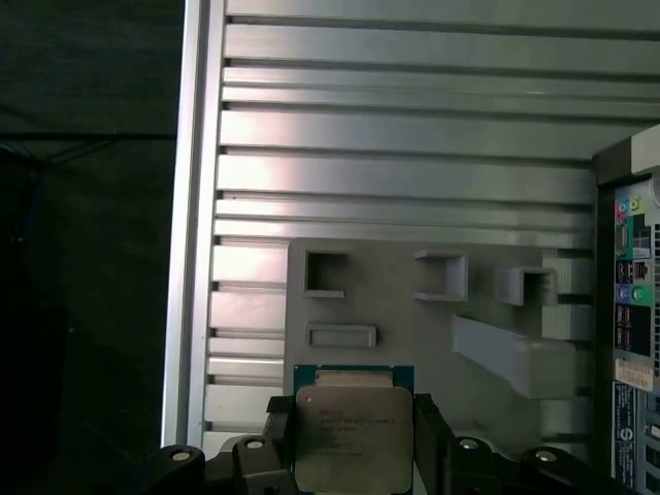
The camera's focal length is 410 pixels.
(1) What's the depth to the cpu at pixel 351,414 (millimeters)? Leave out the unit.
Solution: 149
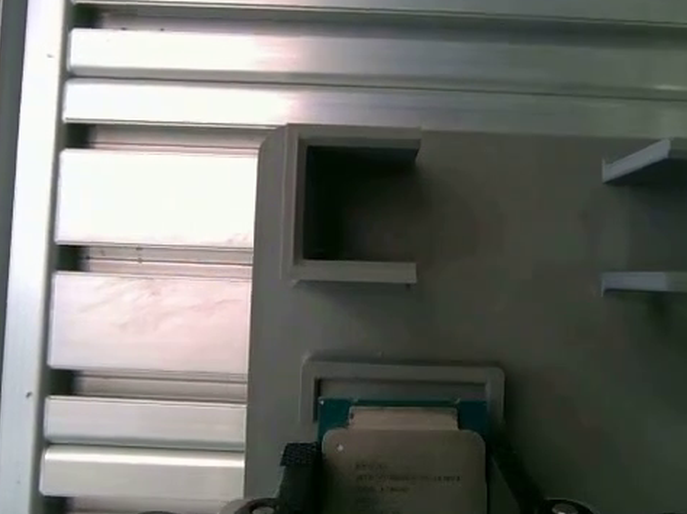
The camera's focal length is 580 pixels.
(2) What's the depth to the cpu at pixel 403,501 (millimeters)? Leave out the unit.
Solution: 146
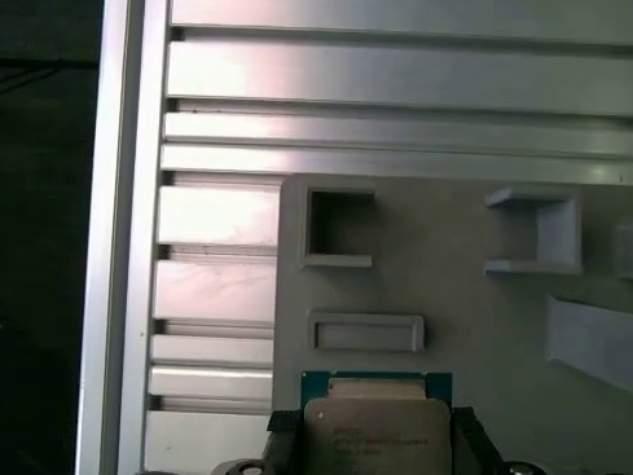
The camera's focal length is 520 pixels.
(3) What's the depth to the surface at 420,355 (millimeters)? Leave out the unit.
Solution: 263
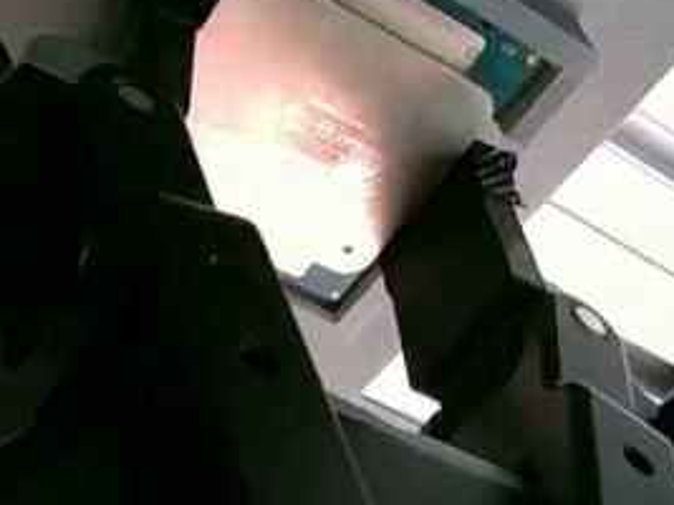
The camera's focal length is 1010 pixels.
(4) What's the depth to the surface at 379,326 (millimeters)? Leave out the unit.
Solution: 186
